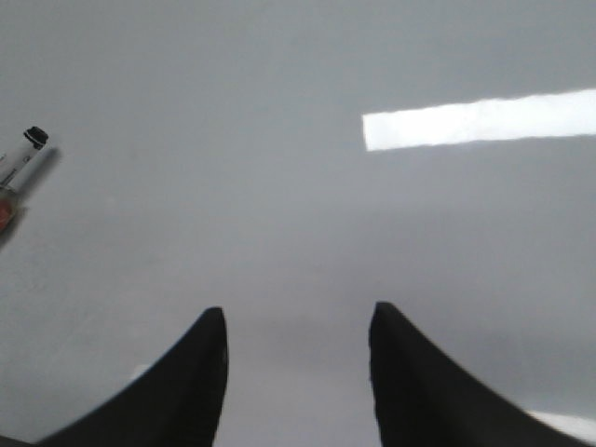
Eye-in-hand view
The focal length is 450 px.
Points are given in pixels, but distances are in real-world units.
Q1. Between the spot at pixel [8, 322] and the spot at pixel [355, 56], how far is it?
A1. 31.3 centimeters

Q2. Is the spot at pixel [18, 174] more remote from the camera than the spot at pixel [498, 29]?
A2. yes

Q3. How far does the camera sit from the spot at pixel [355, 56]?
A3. 30.1 centimeters

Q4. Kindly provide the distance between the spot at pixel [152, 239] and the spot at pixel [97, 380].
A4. 9.9 centimeters

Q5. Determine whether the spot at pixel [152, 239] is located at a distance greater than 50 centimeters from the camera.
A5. no

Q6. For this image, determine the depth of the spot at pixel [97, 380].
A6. 30.6 centimeters

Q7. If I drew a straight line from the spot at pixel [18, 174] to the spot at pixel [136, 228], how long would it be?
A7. 12.8 centimeters

